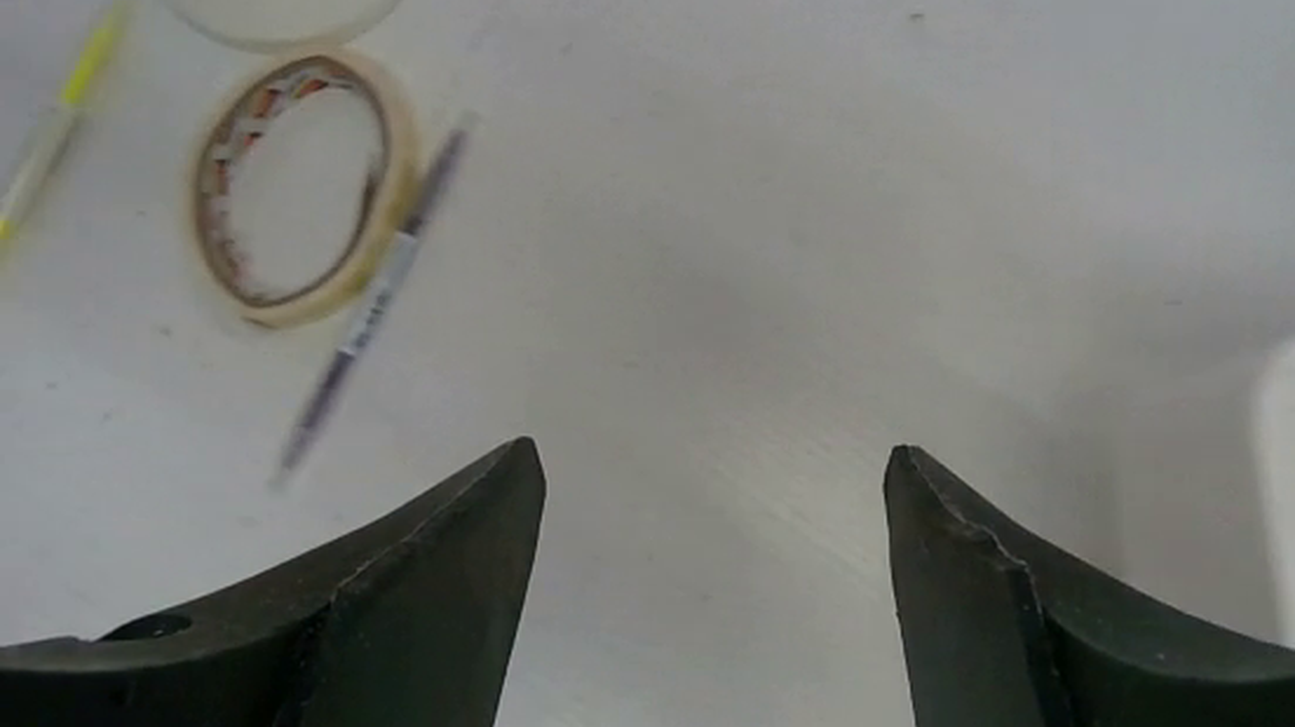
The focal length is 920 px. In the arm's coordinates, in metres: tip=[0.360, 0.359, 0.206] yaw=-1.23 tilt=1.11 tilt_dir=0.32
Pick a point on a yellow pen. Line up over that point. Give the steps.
Yellow pen: at (50, 134)
Going straight down, the gripper lands at: (718, 527)
Gap right in the image ≈ -0.252 m
Gap up in the image ≈ 0.141 m
Image right, in the arm's axes = (cos(yaw), sin(yaw)) = (cos(-1.23), sin(-1.23)) = (0.334, -0.942)
Image up, in the arm's axes = (-sin(yaw), cos(yaw)) = (0.942, 0.334)
Move = gap right * image right + gap up * image up = -0.252 * (0.334, -0.942) + 0.141 * (0.942, 0.334) = (0.049, 0.284) m
New position = tip + move = (0.360, 0.359) + (0.049, 0.284) = (0.409, 0.643) m
Distance to move = sqrt(0.049^2 + 0.284^2) = 0.288 m
Lined up before the move (within 0.02 m)? 0.288 >= 0.02, so no
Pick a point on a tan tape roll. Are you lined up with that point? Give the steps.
Tan tape roll: at (315, 69)
Going straight down, the gripper lands at: (718, 527)
Gap right in the image ≈ -0.154 m
Gap up in the image ≈ 0.167 m
Image right, in the arm's axes = (cos(yaw), sin(yaw)) = (cos(-1.23), sin(-1.23)) = (0.334, -0.942)
Image up, in the arm's axes = (-sin(yaw), cos(yaw)) = (0.942, 0.334)
Move = gap right * image right + gap up * image up = -0.154 * (0.334, -0.942) + 0.167 * (0.942, 0.334) = (0.106, 0.201) m
New position = tip + move = (0.360, 0.359) + (0.106, 0.201) = (0.466, 0.560) m
Distance to move = sqrt(0.106^2 + 0.201^2) = 0.227 m
Lined up (within 0.02 m)? 0.227 >= 0.02, so no
